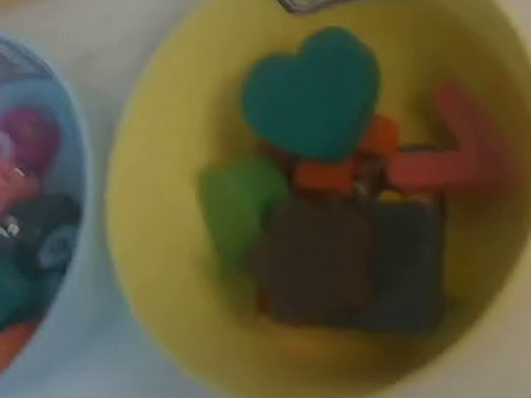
**Does a 10 inches opening suffice to grasp the yellow bowl across its width? (yes/no)**
Yes.

